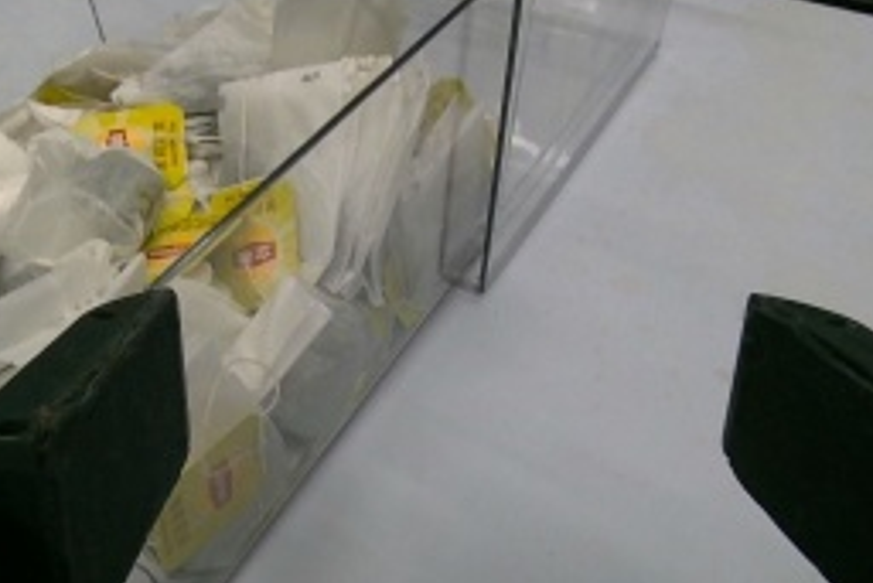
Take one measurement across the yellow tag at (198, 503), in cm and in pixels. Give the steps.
Real size ≈ 2.9 cm
Endpoints: (154, 543), (258, 450)
Apparent size = √((258 - 154)² + (543 - 450)²) = 140 px
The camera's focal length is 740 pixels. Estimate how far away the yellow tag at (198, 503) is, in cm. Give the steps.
Distance = focal length × real size / apparent size = 740 × 2.9 / 140 = 15.3 cm
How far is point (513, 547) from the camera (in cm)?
18.6
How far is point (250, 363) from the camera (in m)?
0.165
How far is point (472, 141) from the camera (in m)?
0.193
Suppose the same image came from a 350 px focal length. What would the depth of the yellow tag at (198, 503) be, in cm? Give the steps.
Distance = focal length × real size / apparent size = 350 × 2.9 / 140 = 7.2 cm
